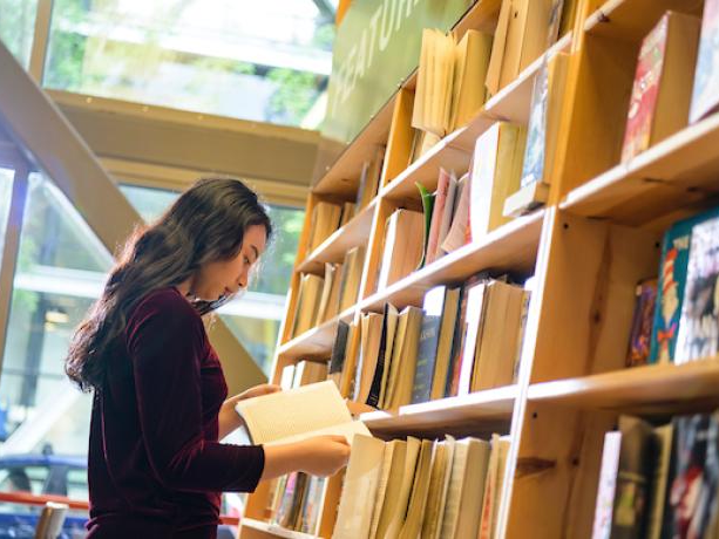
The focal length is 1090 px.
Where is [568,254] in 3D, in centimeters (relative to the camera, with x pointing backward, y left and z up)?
(-164, -31, 2)

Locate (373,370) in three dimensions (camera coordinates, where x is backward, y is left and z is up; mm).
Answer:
(-2563, -33, -239)

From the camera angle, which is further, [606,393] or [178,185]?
[178,185]

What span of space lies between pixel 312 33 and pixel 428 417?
3492 millimetres

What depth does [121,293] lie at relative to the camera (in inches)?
79.7

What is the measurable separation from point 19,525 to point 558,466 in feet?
12.7

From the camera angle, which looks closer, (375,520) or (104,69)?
(375,520)

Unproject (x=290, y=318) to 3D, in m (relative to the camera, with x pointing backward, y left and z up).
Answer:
(-4.01, 0.25, -0.18)

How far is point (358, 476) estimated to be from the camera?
2.17 metres

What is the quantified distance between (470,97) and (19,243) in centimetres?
318

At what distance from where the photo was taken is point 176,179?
201 inches

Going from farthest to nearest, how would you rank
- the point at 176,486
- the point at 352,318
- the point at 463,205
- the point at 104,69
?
the point at 104,69 > the point at 352,318 > the point at 463,205 > the point at 176,486

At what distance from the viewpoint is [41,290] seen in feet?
16.5

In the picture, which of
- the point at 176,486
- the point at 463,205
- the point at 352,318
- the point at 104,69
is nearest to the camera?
the point at 176,486

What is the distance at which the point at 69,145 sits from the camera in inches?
181

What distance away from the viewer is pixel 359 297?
2902 mm

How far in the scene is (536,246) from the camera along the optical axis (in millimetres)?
1942

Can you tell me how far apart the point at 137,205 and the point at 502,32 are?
3261mm

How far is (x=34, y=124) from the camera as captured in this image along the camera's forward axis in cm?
459

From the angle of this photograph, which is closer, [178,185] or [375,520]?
[375,520]

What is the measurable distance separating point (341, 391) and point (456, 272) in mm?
639

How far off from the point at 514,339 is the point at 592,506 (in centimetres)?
46

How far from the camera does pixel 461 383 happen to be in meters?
2.07
